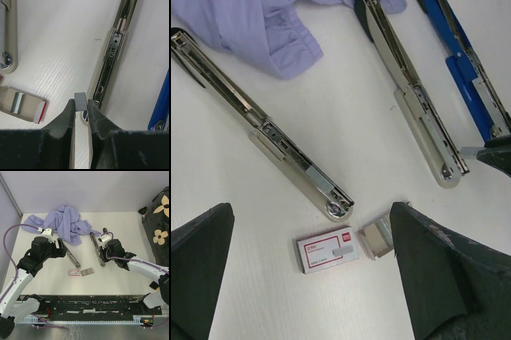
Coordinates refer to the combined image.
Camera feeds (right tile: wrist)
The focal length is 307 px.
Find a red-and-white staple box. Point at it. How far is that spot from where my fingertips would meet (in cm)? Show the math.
Where the fingertips would meet: at (311, 209), depth: about 14.9 cm
Red-and-white staple box: at (327, 250), depth: about 35.1 cm
Ahead = object depth - fingertip depth = 35.1 - 14.9 = 20.2 cm
Right of the fingertips: about 1.6 cm
Down from the fingertips: about 7.3 cm
Distance = sqrt(ahead^2 + right^2 + down^2) = sqrt(20.2^2 + 1.6^2 + 7.3^2) = 21.5 cm
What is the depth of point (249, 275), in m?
0.336
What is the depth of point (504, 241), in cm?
43.3
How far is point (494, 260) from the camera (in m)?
0.078
